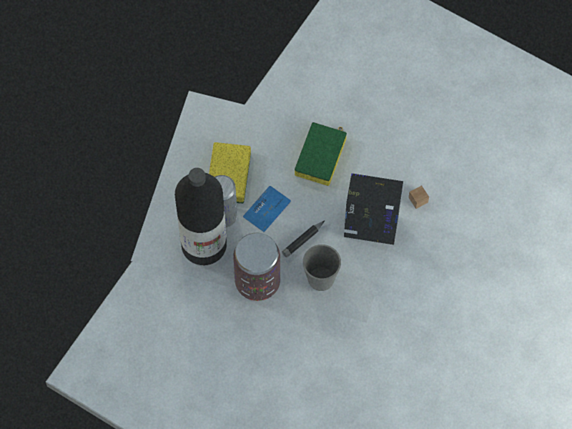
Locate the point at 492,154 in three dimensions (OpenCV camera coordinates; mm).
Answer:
(409, -119, 3599)

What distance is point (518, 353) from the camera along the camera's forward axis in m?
3.43

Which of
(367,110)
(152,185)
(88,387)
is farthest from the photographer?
(152,185)

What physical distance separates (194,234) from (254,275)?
0.14 m

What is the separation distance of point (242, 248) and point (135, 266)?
252 millimetres

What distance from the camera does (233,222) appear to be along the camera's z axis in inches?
138.90

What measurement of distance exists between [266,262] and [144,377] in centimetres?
32.0

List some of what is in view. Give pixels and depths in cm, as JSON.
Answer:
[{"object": "jar", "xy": [257, 267], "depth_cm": 334.7}, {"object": "cube", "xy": [418, 196], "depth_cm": 352.9}]

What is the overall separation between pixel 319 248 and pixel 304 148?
0.783ft

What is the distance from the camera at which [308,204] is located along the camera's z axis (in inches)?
139.92

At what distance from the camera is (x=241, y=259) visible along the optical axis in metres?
3.35

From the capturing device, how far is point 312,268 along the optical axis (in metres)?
3.49

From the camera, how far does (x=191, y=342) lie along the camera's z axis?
3.44 meters

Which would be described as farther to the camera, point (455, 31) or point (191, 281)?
point (455, 31)

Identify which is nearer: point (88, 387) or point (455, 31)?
point (88, 387)

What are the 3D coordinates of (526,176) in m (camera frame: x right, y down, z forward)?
(0.473, -0.074, 3.578)

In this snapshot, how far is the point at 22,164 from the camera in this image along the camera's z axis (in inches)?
169.55

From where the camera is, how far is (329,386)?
3401mm
